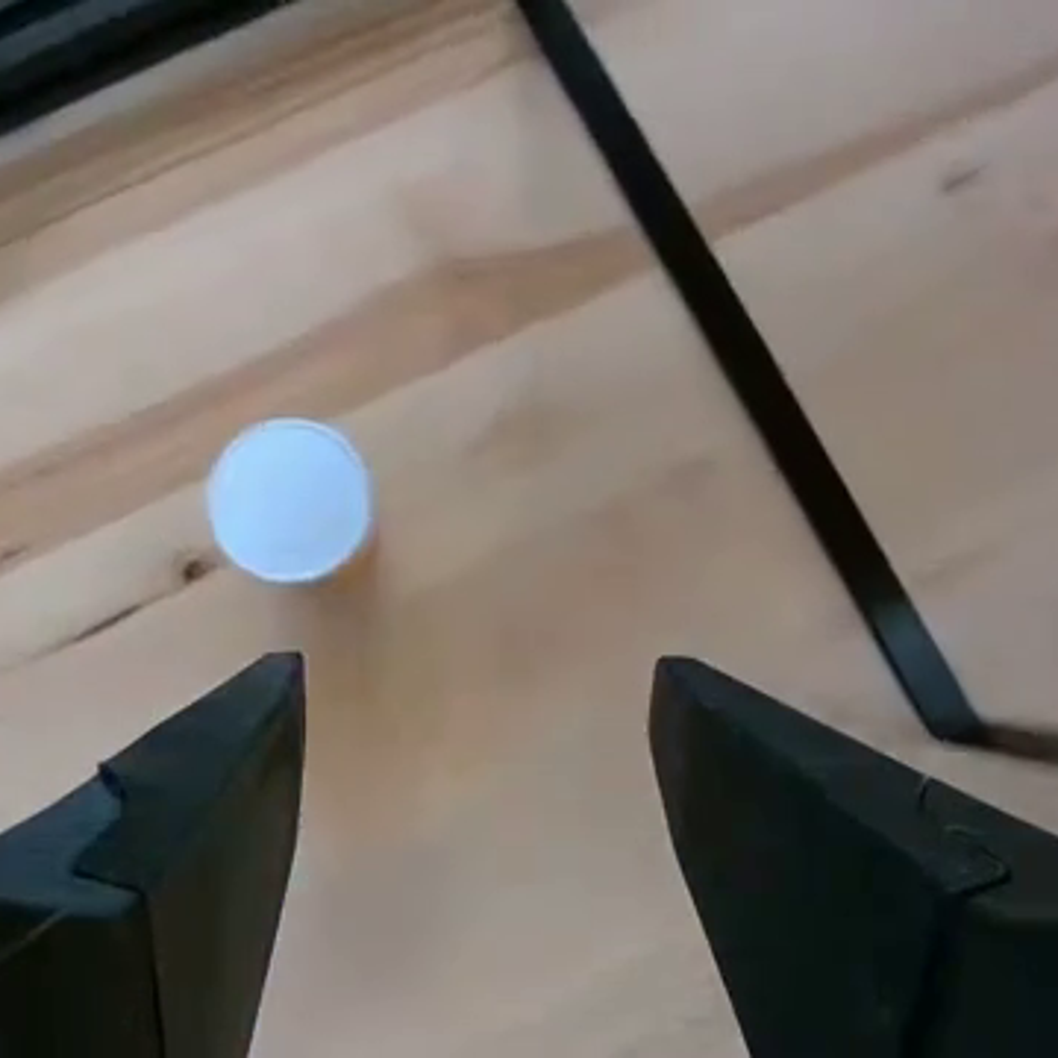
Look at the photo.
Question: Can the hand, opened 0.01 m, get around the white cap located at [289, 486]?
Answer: no

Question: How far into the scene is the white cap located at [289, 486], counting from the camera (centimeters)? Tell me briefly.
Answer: The white cap located at [289, 486] appears at a camera distance of 15.1 cm.

